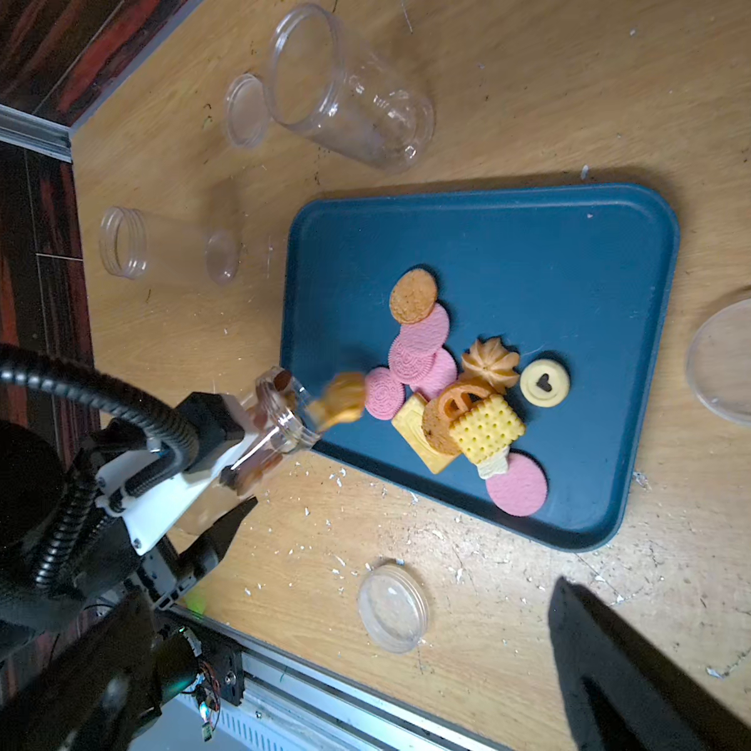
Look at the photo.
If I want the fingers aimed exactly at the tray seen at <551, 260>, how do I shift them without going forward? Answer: 13 centimetres to the right, then 2 centimetres up.
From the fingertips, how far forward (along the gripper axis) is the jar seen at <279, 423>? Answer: About 16 centimetres.
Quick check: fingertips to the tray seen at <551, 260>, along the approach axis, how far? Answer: About 22 centimetres.
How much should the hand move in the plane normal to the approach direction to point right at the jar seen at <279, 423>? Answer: 5 centimetres to the left, then 6 centimetres down.
